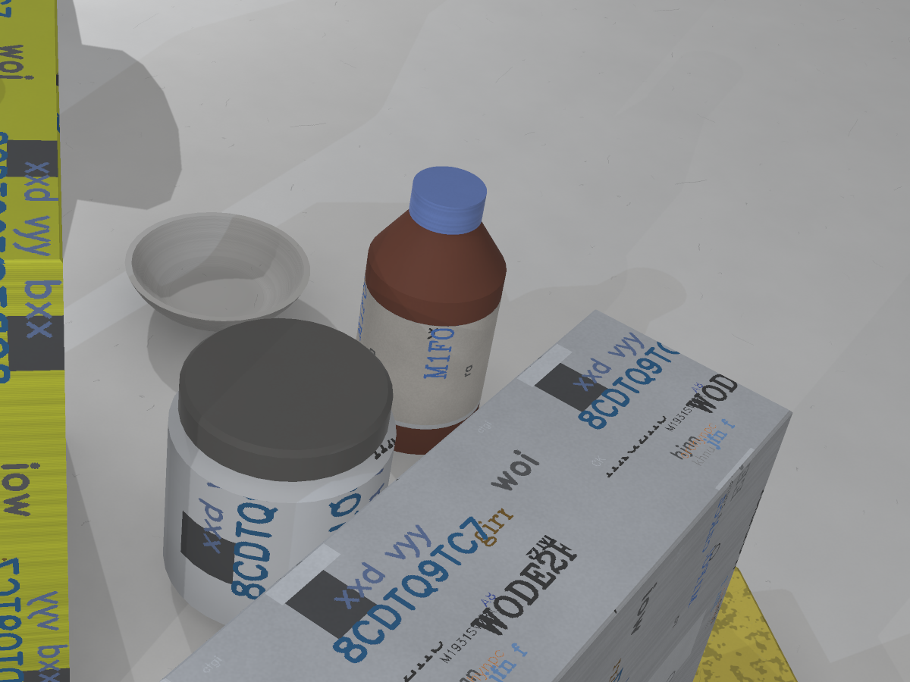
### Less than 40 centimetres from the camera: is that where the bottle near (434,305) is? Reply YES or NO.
NO.

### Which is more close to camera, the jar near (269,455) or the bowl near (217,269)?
The jar.

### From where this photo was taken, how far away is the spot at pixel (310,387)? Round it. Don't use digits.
Fifty-five centimetres.

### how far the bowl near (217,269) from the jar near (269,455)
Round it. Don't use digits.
Twenty-four centimetres.

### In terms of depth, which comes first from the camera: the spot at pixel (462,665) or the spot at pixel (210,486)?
The spot at pixel (462,665).

